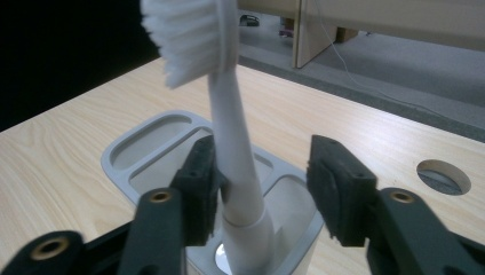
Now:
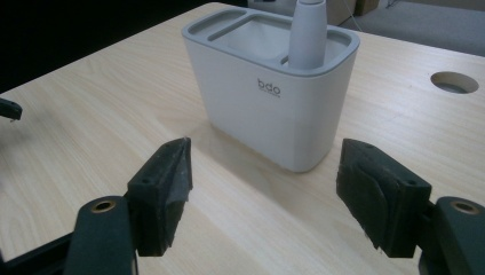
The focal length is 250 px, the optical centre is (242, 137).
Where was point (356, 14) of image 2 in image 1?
[337, 41]
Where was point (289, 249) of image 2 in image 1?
out of view
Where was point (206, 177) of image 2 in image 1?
out of view
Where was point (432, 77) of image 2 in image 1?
[419, 166]
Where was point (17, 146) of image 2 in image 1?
out of view
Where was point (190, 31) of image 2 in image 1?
[112, 155]
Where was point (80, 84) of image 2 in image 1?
[12, 161]
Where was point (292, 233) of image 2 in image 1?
out of view
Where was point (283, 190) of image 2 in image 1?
out of view
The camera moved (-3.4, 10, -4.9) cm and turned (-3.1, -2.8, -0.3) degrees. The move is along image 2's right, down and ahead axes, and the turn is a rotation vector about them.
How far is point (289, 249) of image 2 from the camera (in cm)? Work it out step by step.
Same point in image 1: out of view, so can't triangulate
Estimated depth: about 19.5 cm
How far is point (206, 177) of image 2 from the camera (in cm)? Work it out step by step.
Same point in image 1: out of view, so can't triangulate
Estimated depth: about 25.1 cm
